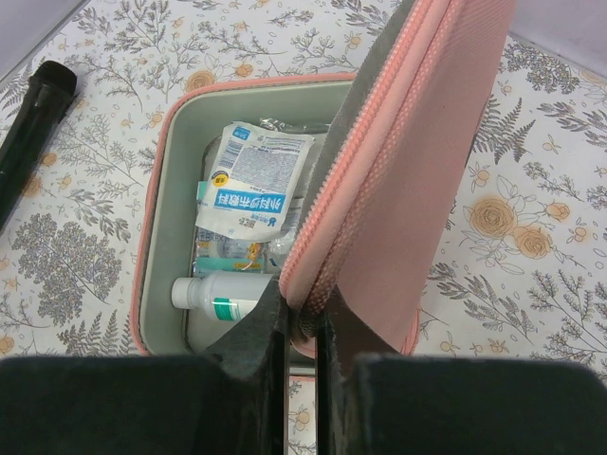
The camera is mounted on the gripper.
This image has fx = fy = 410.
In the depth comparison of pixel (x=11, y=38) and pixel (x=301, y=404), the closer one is pixel (x=301, y=404).
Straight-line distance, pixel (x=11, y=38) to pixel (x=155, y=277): 489 millimeters.
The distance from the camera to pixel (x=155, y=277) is 355 millimeters.
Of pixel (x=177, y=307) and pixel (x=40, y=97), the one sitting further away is pixel (x=40, y=97).
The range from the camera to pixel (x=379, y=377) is 33 millimeters.
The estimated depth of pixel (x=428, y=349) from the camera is 358 millimeters.
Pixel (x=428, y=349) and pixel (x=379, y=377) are 354 millimeters apart.
